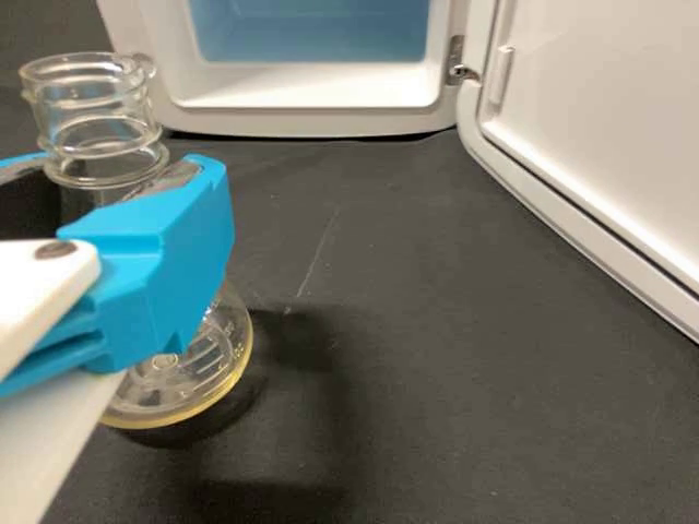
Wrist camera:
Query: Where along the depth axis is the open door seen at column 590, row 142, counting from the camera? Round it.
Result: Maybe 0.26 meters.
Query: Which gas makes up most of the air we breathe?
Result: Nitrogen
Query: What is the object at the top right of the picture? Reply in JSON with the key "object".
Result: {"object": "open white door"}
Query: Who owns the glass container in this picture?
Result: The photo can't tell me who owns it.
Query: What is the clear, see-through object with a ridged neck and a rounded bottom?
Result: A glass flask
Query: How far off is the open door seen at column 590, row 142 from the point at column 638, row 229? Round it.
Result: Around 0.05 meters, point to point.
